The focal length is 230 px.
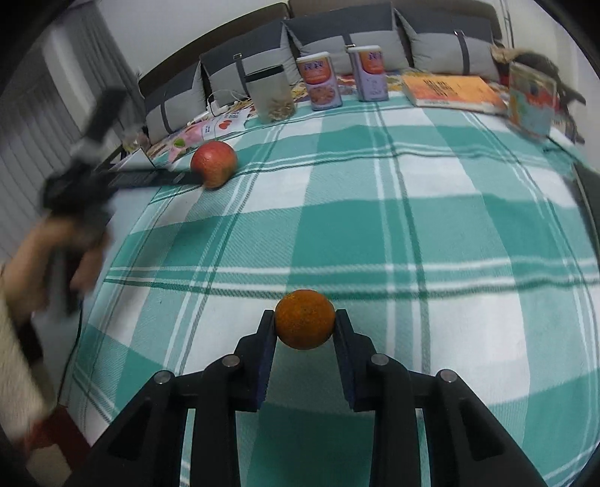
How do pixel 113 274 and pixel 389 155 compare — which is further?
pixel 113 274

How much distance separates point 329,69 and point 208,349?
1.521ft

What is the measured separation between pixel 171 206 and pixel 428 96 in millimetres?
485

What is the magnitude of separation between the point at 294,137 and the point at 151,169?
0.247m

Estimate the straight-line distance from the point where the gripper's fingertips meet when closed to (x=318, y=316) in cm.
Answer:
2.3

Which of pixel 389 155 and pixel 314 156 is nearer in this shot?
pixel 389 155

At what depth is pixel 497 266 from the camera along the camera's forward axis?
12.9cm

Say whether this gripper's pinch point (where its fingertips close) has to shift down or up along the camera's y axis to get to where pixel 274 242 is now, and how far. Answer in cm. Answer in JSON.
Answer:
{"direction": "up", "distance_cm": 5.0}

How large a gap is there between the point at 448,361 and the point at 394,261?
0.269 feet

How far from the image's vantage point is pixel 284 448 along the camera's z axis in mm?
105

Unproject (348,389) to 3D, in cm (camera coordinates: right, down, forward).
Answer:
(1.6, 4.7, 7.1)

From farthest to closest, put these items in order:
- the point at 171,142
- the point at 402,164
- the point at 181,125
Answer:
the point at 181,125 → the point at 171,142 → the point at 402,164

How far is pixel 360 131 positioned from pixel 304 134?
9.1cm

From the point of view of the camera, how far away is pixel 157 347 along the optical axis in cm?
17.3

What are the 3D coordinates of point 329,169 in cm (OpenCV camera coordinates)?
(3.0, -10.1, 25.1)

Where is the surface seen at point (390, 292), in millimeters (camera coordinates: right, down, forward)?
(59, 24, 149)

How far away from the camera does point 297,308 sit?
111mm

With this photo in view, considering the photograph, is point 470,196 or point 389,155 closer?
point 470,196

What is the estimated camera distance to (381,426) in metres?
0.047

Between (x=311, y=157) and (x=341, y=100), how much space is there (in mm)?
218

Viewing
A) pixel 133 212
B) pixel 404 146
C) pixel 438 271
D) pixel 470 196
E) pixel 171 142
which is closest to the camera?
pixel 438 271

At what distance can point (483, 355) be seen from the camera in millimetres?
102

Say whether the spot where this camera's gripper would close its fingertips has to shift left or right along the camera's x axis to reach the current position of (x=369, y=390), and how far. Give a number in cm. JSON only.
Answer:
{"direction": "right", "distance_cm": 2.0}

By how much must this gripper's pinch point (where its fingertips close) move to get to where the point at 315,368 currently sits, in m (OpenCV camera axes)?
(0.007, 0.033, 0.004)

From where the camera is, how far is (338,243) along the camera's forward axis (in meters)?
0.186

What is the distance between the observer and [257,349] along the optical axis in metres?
0.084

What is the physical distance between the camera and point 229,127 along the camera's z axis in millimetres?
436
